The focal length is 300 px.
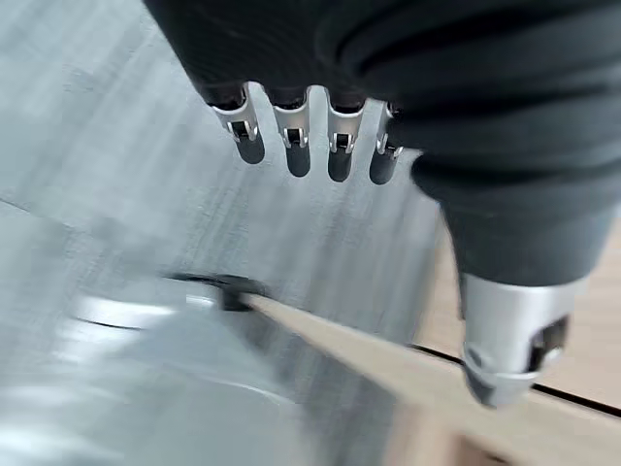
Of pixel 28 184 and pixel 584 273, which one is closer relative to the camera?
pixel 584 273

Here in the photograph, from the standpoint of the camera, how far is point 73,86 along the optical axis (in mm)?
553

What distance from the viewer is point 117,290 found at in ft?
1.77

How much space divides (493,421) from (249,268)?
0.53m

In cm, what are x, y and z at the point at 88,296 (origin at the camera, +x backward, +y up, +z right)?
(-52.5, -8.0, -39.2)

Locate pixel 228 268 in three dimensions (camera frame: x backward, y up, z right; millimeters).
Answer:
(-600, -36, -175)

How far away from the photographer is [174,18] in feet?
0.21

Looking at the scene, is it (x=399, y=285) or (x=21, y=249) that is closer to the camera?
(x=21, y=249)

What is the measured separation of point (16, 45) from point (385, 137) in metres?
0.76

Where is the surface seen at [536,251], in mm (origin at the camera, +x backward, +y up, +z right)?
(-60, 0, 43)

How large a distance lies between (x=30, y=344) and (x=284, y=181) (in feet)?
1.72

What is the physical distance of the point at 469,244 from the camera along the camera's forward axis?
0.221 ft

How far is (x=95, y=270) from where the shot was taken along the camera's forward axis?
532 millimetres

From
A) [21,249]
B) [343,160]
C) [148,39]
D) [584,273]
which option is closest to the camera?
[584,273]

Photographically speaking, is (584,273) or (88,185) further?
(88,185)

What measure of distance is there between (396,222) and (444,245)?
0.482 ft

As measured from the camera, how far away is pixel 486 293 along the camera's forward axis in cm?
7.2

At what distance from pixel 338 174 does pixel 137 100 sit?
578mm

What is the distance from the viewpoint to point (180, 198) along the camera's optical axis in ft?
1.93

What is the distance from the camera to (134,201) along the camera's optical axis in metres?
0.56

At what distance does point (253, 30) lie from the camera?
0.209 feet

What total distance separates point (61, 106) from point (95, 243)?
0.834 ft

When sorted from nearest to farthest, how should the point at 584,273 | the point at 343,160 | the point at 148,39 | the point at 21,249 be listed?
the point at 584,273 → the point at 343,160 → the point at 21,249 → the point at 148,39
